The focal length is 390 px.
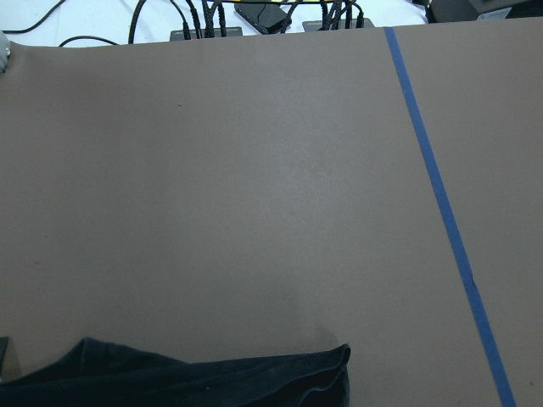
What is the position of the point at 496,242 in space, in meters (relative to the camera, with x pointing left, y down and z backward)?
(-0.182, 0.032, -0.318)

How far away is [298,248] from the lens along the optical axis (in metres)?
0.309

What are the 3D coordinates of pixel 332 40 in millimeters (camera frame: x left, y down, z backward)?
(-61, -166, -403)

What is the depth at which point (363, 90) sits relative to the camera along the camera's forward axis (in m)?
0.377

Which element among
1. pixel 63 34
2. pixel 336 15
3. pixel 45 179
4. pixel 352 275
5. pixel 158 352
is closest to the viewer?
pixel 158 352

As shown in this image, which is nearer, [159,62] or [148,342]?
[148,342]

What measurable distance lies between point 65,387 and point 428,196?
30.5 cm

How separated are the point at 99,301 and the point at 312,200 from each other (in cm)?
18.0

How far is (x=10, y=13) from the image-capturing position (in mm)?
542

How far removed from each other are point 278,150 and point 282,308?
136 mm

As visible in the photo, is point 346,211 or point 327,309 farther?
point 346,211

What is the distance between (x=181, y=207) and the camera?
318 mm

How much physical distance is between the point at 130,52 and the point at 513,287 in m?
0.397

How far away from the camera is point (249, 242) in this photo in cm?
30.9

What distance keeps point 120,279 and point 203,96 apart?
17.9 cm

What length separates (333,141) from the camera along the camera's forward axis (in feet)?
1.154

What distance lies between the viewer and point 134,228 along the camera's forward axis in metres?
0.310

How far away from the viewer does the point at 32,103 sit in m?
0.353

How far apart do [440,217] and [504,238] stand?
5.3cm

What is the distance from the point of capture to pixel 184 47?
38.9cm

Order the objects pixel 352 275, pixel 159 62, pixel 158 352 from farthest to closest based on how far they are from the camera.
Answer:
pixel 159 62 → pixel 352 275 → pixel 158 352

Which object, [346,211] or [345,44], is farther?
[345,44]

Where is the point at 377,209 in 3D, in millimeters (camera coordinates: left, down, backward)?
(-88, 6, -326)
